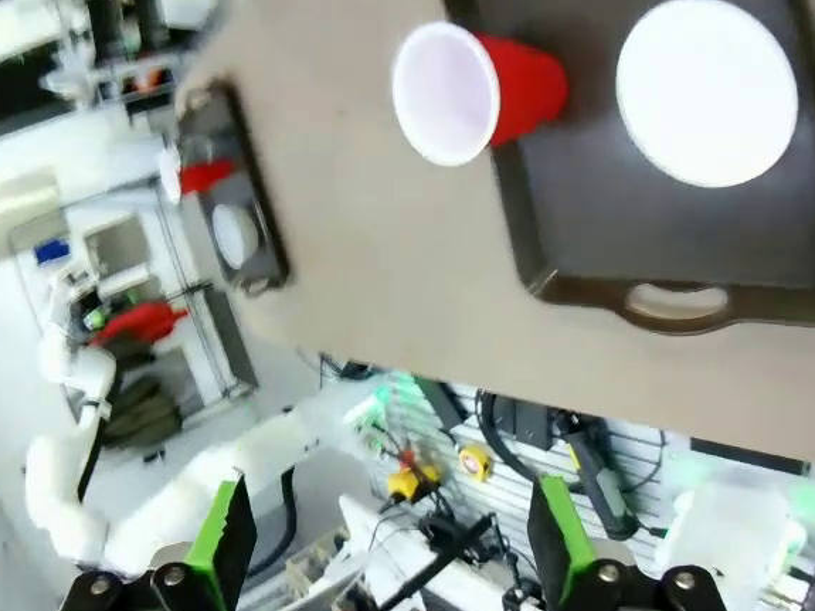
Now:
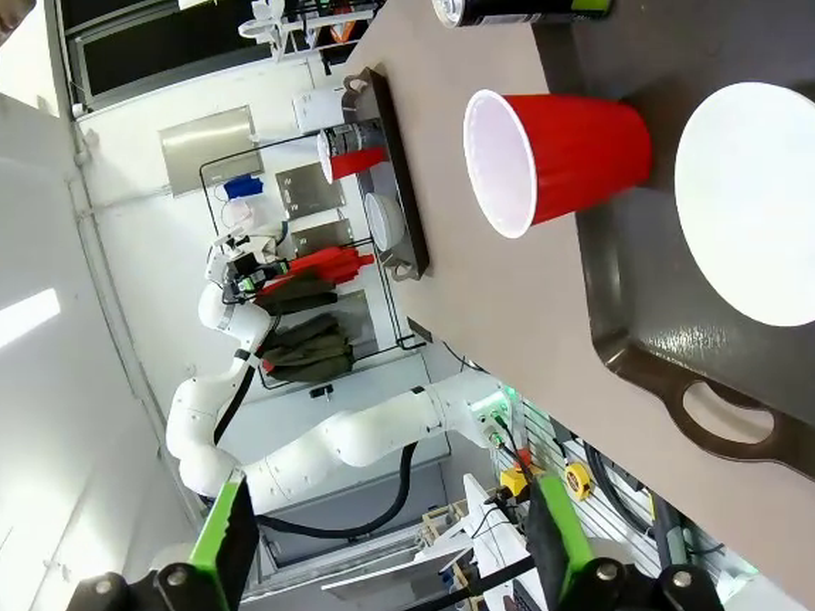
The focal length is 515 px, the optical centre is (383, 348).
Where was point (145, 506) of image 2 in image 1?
[7, 607]
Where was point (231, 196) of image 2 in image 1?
[41, 260]
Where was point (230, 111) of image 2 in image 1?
[35, 172]
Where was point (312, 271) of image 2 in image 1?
[128, 331]
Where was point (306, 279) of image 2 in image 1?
[124, 340]
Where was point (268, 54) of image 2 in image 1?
[73, 108]
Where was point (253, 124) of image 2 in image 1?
[58, 184]
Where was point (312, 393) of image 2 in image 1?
[146, 460]
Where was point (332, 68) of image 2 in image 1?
[135, 120]
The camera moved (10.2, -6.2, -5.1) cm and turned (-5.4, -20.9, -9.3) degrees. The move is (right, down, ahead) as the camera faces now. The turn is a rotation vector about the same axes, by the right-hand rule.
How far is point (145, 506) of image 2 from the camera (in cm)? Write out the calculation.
Same point in image 1: (7, 607)
Lens distortion: too large to triangulate
Depth by eye ~ 338.5 cm
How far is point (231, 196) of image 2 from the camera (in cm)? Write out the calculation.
Same point in image 1: (41, 260)
Lens distortion: too large to triangulate
Depth by eye ~ 357.4 cm
